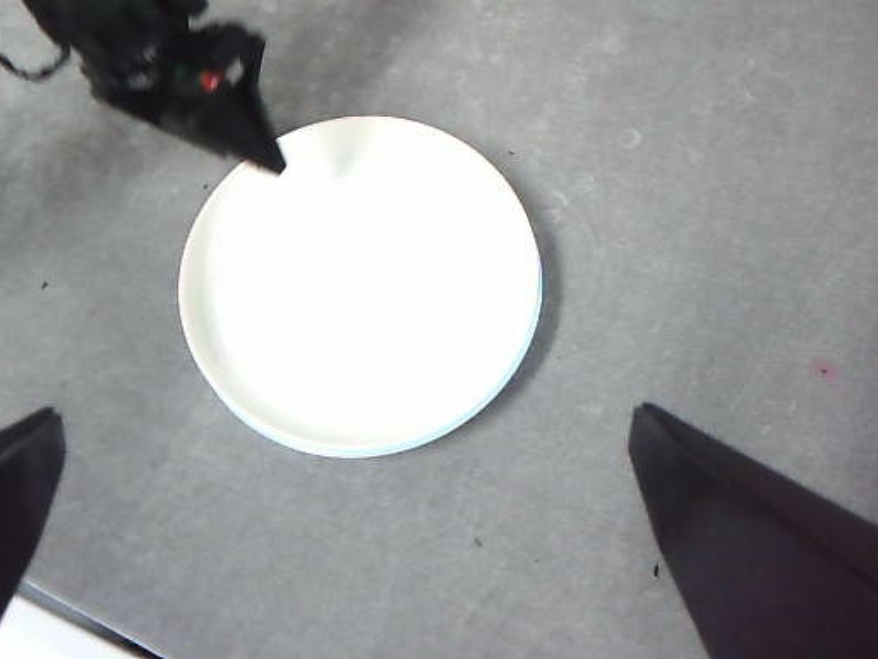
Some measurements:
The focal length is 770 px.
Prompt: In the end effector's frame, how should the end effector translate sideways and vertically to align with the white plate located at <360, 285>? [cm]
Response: Move 0.8 cm right and 11.7 cm down.

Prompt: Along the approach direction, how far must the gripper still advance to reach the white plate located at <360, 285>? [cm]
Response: 31.6 cm from the fingertips.

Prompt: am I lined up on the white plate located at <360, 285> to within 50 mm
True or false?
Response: false

